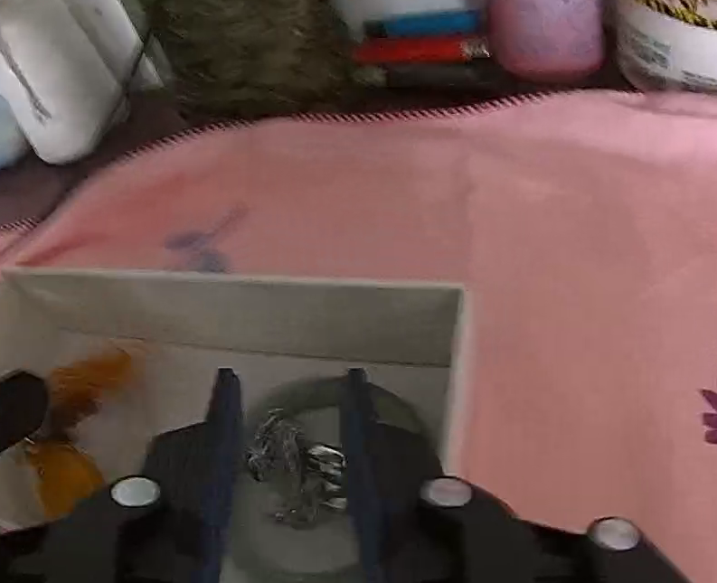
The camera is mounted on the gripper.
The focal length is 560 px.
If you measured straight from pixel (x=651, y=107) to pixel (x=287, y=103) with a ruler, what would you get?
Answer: It's about 17.1 centimetres.
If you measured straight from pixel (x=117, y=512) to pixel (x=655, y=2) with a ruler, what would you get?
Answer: approx 25.6 centimetres
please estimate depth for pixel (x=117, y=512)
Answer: Around 7.0 centimetres.
